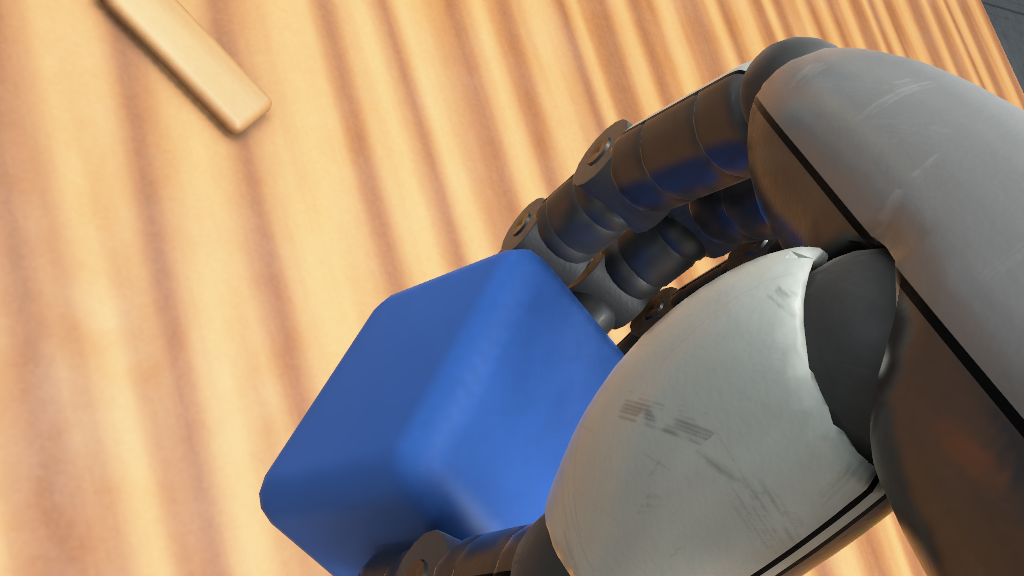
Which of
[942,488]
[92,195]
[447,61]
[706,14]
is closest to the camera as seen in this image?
[942,488]

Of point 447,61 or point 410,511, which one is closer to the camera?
point 410,511

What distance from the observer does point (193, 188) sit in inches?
13.81

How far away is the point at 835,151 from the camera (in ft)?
0.289

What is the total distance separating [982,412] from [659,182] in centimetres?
8.0

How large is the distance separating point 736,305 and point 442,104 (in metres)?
0.383

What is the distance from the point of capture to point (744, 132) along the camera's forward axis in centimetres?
12.0

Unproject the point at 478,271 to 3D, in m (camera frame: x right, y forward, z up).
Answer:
(-0.005, 0.153, 0.003)

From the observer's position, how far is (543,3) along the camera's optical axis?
0.526m

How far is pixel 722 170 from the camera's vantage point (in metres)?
0.128

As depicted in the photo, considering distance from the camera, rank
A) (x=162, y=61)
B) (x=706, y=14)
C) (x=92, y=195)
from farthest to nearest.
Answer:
(x=706, y=14), (x=162, y=61), (x=92, y=195)

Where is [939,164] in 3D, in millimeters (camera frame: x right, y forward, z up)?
(35, 77, 10)

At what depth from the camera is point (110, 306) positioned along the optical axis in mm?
316

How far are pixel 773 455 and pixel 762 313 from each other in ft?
0.038

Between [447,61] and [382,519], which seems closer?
[382,519]

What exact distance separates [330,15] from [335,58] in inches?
0.89

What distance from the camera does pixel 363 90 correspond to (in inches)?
16.54

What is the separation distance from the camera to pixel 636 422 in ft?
0.270

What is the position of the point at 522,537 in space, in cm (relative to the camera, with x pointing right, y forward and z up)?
(0.1, 10.3, -2.7)

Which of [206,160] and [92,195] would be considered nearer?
[92,195]

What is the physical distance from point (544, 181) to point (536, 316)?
13.07 inches

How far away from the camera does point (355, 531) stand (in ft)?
0.448

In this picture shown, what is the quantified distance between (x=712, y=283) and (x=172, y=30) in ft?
1.075
